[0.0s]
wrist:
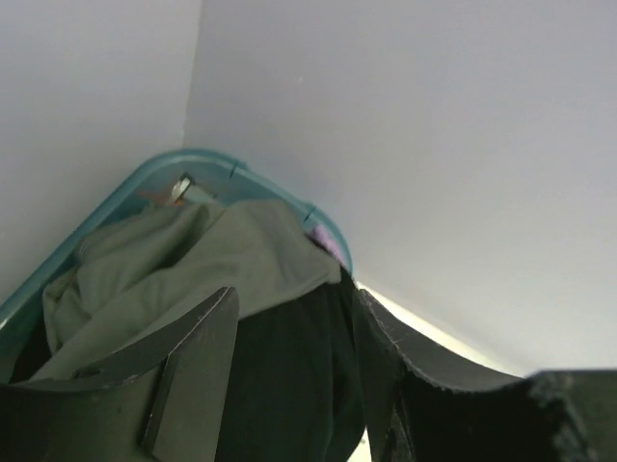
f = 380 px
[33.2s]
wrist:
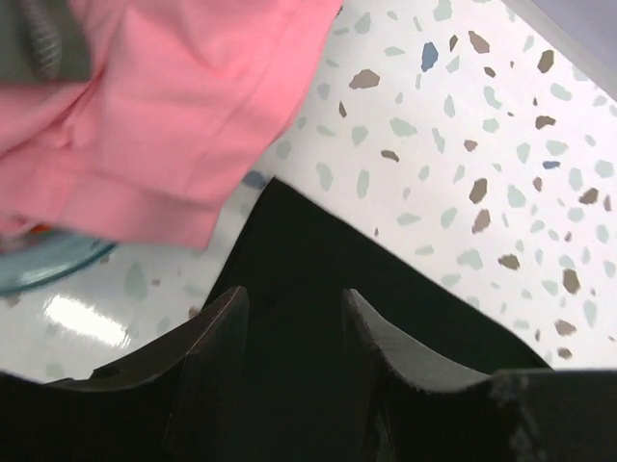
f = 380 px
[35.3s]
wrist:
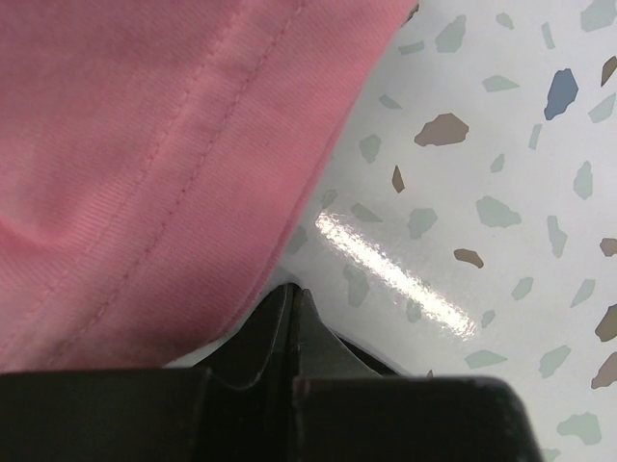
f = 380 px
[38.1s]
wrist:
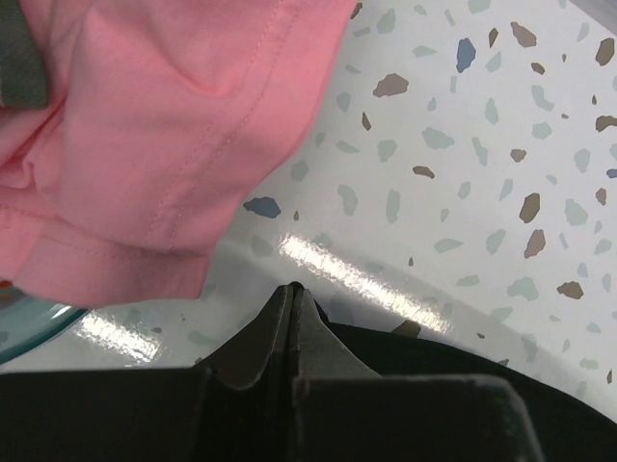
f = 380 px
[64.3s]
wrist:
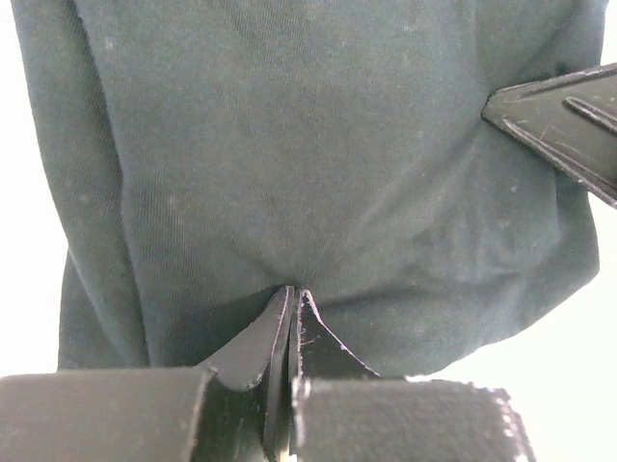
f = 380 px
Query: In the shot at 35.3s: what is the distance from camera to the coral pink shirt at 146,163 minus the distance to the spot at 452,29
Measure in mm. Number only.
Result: -94
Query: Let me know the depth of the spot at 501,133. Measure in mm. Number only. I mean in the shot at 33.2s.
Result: 281
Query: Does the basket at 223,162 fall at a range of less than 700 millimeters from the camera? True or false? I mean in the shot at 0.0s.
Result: true
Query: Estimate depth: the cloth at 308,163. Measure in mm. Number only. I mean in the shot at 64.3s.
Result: 141
